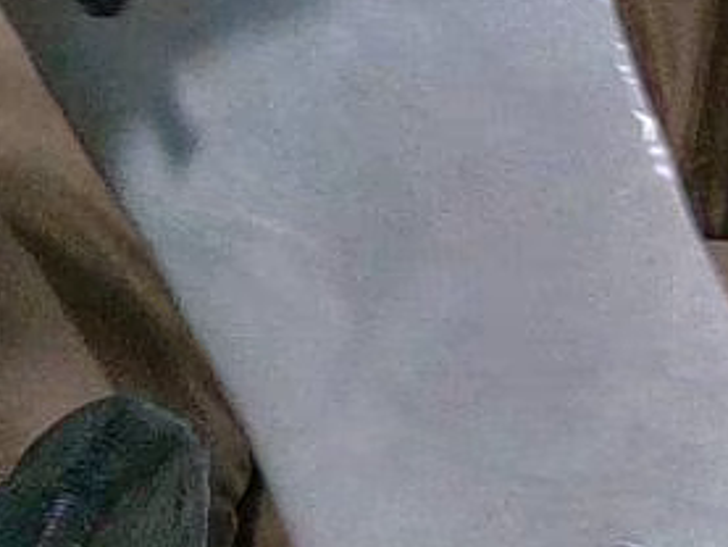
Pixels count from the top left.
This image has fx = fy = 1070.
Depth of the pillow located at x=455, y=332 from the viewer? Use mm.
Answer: 447 millimetres, roughly.
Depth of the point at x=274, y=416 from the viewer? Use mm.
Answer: 436 millimetres, roughly.
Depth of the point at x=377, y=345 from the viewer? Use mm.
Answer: 442 millimetres, roughly.
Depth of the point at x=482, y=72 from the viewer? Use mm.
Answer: 450 millimetres, roughly.
